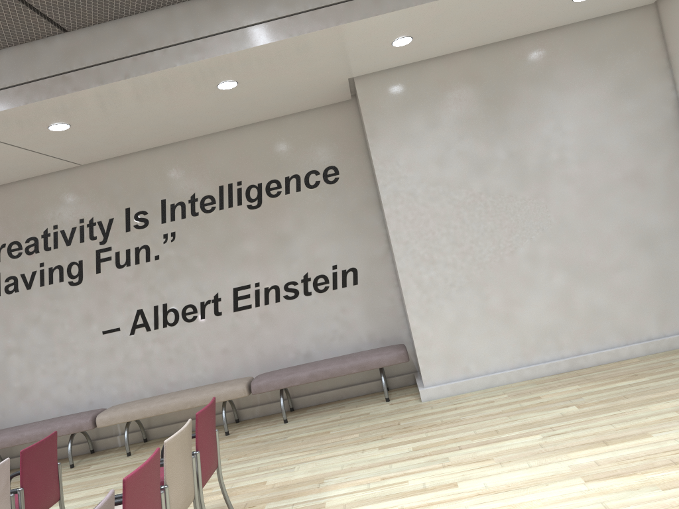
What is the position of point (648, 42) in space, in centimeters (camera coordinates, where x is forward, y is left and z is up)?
(606, -319, 220)

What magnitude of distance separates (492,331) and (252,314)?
9.39 feet

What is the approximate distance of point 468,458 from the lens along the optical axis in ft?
14.4

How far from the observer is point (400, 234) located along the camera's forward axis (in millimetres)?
6240

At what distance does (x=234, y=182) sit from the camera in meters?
7.21

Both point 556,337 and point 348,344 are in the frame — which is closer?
point 556,337

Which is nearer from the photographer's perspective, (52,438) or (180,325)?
(52,438)

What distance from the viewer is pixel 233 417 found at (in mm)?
7180

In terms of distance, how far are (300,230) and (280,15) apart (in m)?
2.92

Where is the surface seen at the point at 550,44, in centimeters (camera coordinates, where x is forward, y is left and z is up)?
(612, -219, 219)

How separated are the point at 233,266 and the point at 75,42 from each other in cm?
315

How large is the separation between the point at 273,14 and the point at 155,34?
0.99 metres

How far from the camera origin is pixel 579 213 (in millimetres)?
6121

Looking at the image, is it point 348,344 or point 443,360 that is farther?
point 348,344

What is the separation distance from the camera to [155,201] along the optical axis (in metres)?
7.28

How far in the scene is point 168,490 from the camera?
3329mm

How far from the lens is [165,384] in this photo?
7.29 m

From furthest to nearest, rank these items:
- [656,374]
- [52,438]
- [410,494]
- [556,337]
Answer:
[556,337] > [656,374] > [52,438] > [410,494]

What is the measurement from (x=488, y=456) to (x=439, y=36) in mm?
3742

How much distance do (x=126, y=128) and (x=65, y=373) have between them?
10.8ft

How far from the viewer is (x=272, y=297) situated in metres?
7.20

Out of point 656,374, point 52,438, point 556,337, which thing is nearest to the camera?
point 52,438

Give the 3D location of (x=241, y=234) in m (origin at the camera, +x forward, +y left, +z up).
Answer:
(7.21, 1.21, 0.25)
